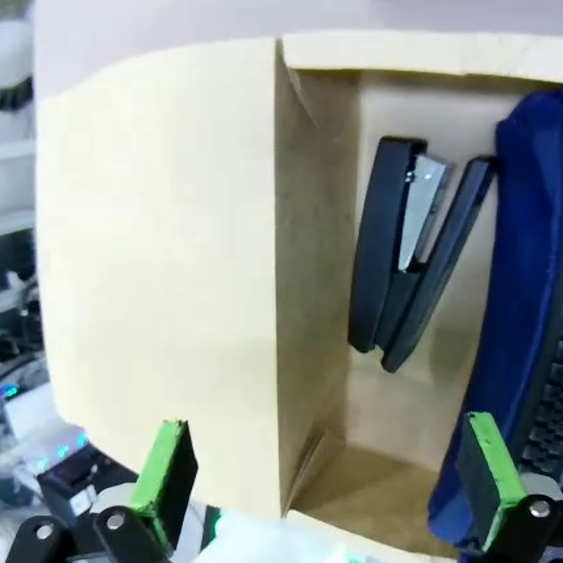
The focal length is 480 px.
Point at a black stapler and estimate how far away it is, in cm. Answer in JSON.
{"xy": [407, 259], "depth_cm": 24.4}
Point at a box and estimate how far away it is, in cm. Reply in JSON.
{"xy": [201, 169], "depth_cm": 20.2}
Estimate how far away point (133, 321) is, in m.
0.254
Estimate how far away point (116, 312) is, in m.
0.260
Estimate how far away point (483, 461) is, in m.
0.115
